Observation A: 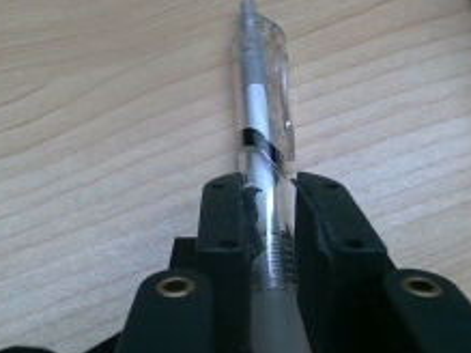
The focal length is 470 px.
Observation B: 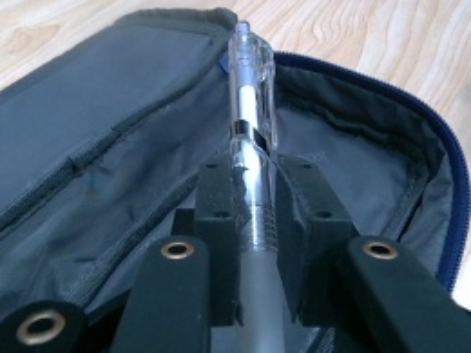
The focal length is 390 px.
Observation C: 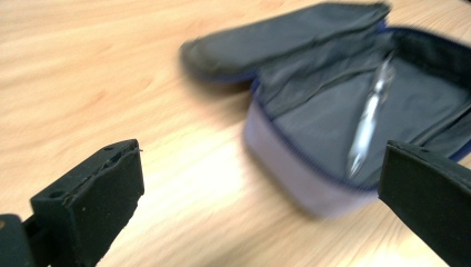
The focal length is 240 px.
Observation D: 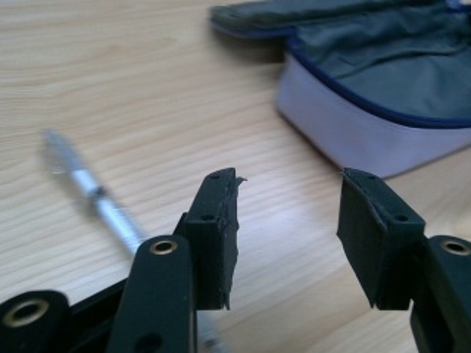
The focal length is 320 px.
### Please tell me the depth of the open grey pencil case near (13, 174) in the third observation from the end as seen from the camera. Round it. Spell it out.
fifteen centimetres

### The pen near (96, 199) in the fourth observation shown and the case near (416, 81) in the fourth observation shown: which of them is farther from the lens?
the case

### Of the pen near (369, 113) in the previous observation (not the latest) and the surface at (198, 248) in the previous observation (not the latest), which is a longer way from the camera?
the pen near (369, 113) in the previous observation (not the latest)

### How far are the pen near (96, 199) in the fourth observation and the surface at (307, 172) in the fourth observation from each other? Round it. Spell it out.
eleven centimetres

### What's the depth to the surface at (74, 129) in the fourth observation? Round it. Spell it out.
nineteen centimetres

